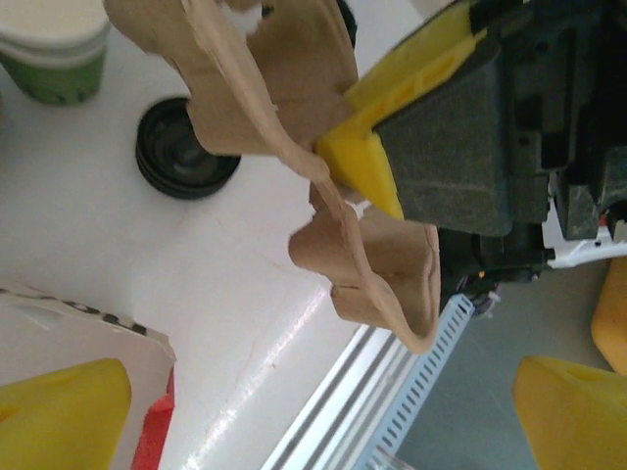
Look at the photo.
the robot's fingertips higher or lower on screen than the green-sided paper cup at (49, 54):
lower
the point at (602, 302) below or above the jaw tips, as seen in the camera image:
above
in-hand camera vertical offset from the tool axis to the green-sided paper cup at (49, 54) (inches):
up 3
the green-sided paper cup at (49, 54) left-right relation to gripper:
left
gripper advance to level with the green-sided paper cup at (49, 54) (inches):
8
